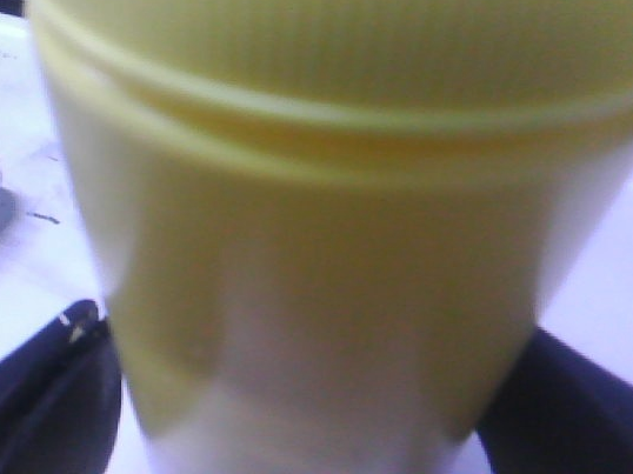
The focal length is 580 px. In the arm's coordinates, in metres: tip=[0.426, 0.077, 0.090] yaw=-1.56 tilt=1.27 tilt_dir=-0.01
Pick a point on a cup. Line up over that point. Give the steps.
Cup: at (353, 129)
Where the gripper would land: (285, 336)
Offset right in the picture: about 0.012 m
Offset up in the picture: about 0.019 m
Picture right, in the arm's axes = (cos(yaw), sin(yaw)) = (cos(-1.56), sin(-1.56)) = (0.011, -1.000)
Picture up, in the arm's axes = (-sin(yaw), cos(yaw)) = (1.000, 0.011)
Move = offset right * picture right + offset up * picture up = 0.012 * (0.011, -1.000) + 0.019 * (1.000, 0.011) = (0.019, -0.012) m
Target = tip + move = (0.426, 0.077) + (0.019, -0.012) = (0.445, 0.065) m
Length of the move = sqrt(0.019^2 + (-0.012)^2) = 0.022 m
Lined up before the move (within 0.02 m)? 0.022 >= 0.02, so no
